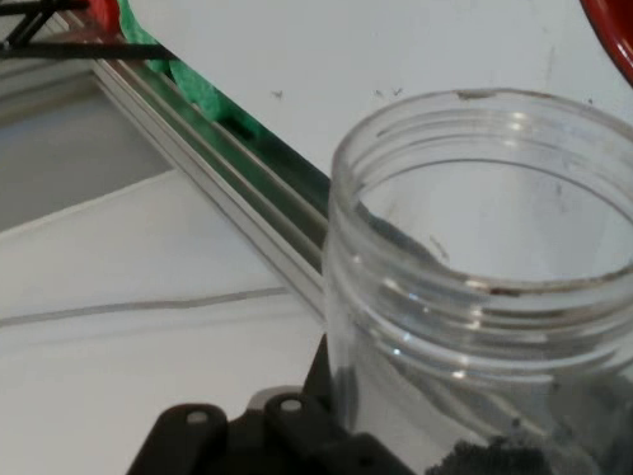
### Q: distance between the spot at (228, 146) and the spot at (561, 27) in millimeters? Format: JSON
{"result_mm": 536}

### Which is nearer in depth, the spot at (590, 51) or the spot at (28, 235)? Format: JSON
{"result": "spot at (590, 51)"}

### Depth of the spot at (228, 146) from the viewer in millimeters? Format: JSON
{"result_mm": 812}

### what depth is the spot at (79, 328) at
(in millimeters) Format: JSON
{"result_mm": 717}

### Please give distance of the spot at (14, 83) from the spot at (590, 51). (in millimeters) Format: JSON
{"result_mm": 883}

